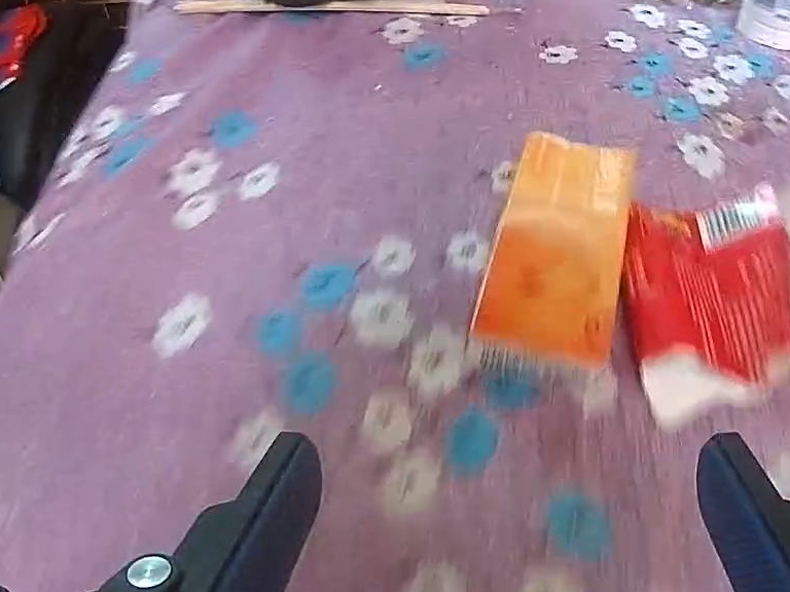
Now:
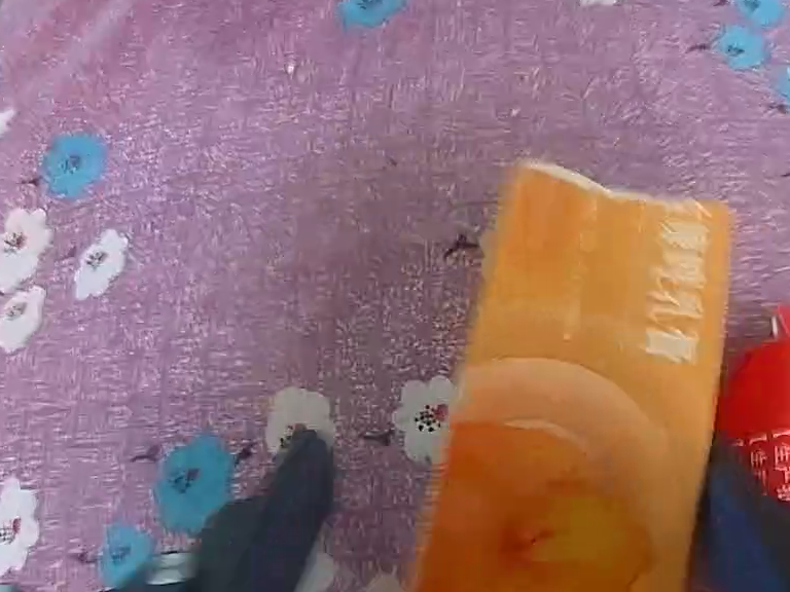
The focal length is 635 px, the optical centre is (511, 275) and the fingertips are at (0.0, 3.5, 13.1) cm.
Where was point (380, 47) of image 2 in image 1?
[430, 80]
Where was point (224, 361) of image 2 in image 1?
[347, 225]
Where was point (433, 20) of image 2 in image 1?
[461, 67]
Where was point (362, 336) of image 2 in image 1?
[429, 214]
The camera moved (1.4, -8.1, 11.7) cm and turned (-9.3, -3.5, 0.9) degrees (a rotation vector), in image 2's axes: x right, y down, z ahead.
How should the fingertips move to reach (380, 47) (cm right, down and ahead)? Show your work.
Same point in image 1: (430, 80)
Lens distortion: noticeable, but triangulation still works here
With the camera's turn undone = (430, 80) rotated by (9.3, 3.5, -0.9) degrees = (461, -37)
Parallax in y = -37 − 47 = -84 px
Pixels from centre = -37 − 275 = -312 px
Depth = (focal length × move down − pixels from centre × move ahead) ÷ parallax = (635 × (-8.1) − (-312) × 11.7) ÷ (-84) = (-5143.5 − (-3650.4)) ÷ (-84) = -1493.1 ÷ (-84) = 17.8 cm
Right of the camera ≈ -3.9 cm
Down from the camera ≈ -6.8 cm
Offset = (right, down, depth) − fingertips = (-3.9, -6.8, 17.8) − (0.0, 3.5, 13.1) = (-3.9, -10.3, 4.7) cm
Between the fingers? no
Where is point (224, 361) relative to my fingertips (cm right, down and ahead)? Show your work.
Same point in image 1: (347, 225)
Lens distortion: noticeable, but triangulation still works here
With the camera's turn undone = (347, 225) rotated by (9.3, 3.5, -0.9) degrees = (383, 123)
Parallax in y = 123 − 361 = -238 px
Pixels from centre = 123 − 275 = -152 px
Depth = (focal length × move down − pixels from centre × move ahead) ÷ parallax = (635 × (-8.1) − (-152) × 11.7) ÷ (-238) = (-5143.5 − (-1778.4)) ÷ (-238) = -3365.1 ÷ (-238) = 14.1 cm
Right of the camera ≈ -6.9 cm
Down from the camera ≈ 2.1 cm
Offset = (right, down, depth) − fingertips = (-6.9, 2.1, 14.1) − (0.0, 3.5, 13.1) = (-6.9, -1.4, 1.0) cm
Between the fingers? no
